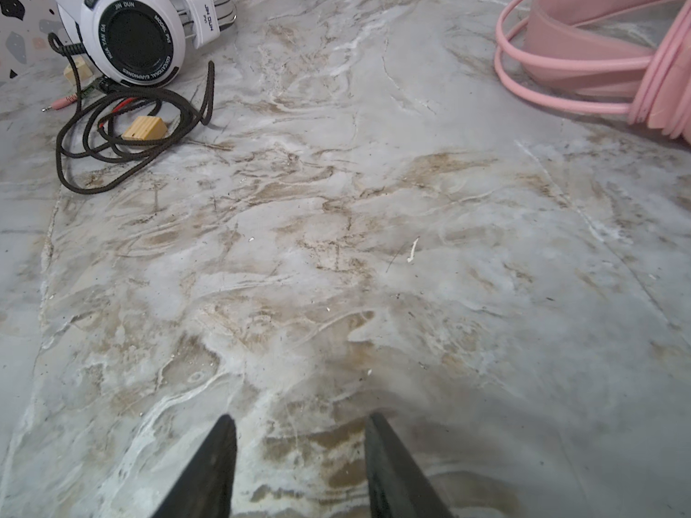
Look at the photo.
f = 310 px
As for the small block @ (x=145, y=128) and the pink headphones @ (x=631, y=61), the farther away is the small block.
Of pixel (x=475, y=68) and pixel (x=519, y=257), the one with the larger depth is pixel (x=475, y=68).
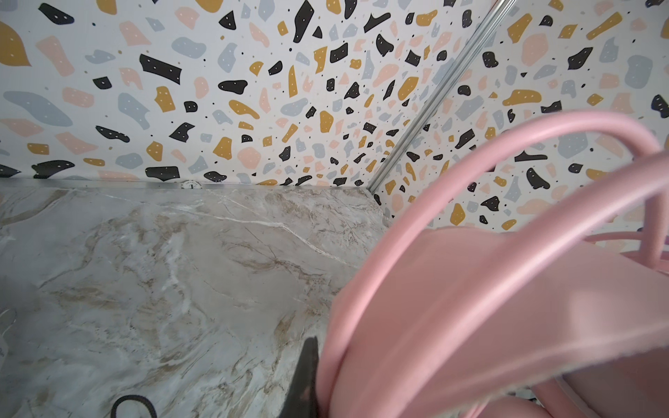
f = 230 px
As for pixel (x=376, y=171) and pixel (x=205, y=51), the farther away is pixel (x=376, y=171).
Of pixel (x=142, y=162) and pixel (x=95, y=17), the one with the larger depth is pixel (x=142, y=162).
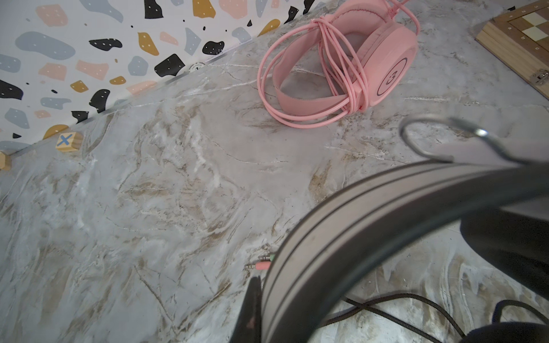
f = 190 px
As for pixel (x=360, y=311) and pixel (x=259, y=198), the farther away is pixel (x=259, y=198).
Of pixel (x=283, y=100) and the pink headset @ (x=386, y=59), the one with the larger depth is pixel (x=283, y=100).
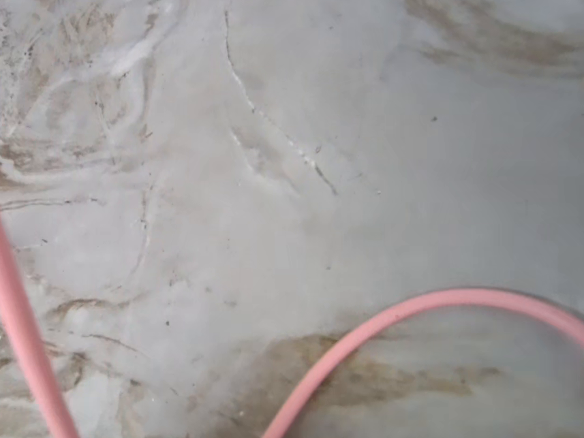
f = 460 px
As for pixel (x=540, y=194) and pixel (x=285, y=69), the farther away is pixel (x=285, y=69).
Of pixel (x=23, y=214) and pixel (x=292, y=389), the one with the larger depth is pixel (x=23, y=214).
